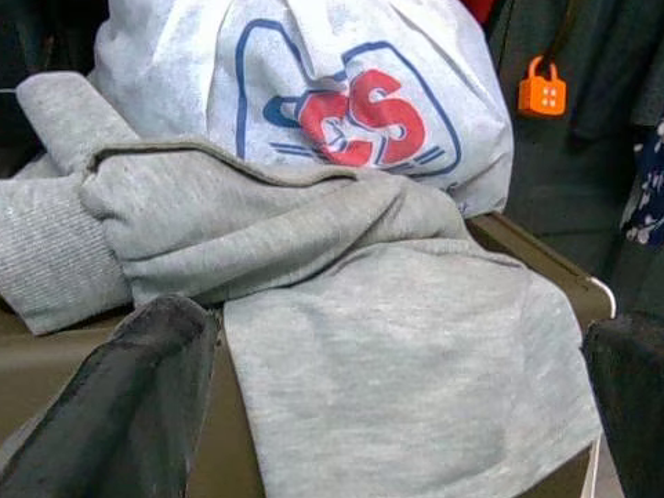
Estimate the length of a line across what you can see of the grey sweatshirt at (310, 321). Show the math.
True size ≈ 34.9 cm
Edges: (24, 84), (518, 493)
Size in pixels = sqrt((518 - 24)^2 + (493 - 84)^2) = 641 px
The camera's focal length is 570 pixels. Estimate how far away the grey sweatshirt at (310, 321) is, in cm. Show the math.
Depth = focal length * true size / size in pixels = 570 * 34.9 / 641 = 31.0 cm
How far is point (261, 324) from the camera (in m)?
0.282
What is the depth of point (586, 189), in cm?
91.0
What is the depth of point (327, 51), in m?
0.357
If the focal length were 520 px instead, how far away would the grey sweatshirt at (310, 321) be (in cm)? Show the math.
Depth = focal length * true size / size in pixels = 520 * 34.9 / 641 = 28.3 cm
